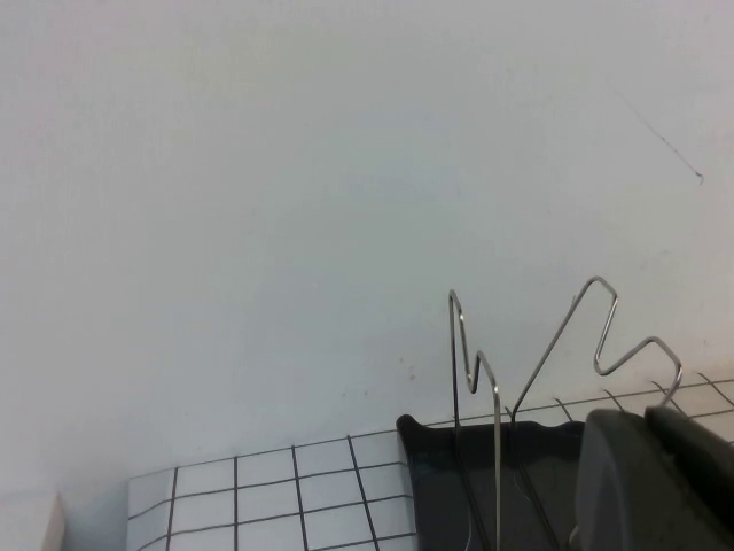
So which is further, the point at column 221, row 59 or the rack near column 459, row 483?
Answer: the rack near column 459, row 483
From the camera, how far is the point at column 159, row 349 in metres?
Answer: about 0.559 m
Depth reading at the point at column 250, row 317 in metres?
Answer: about 0.564 m
Please tell me the depth of the point at column 635, row 276 as seen from the camera. Answer in metres.
Answer: about 0.618 m
Can you tell how far the point at column 439, row 396 is from the camera in metres?
Answer: about 0.635 m
the depth at the point at column 483, row 245 in metres?
Answer: about 0.577 m
Estimate the real-world distance between the point at column 635, row 276 and the rack near column 459, row 483. Answer in metres.
Answer: about 0.241 m
Depth to the point at column 62, row 194, please. Answer in metres.
Answer: about 0.493 m
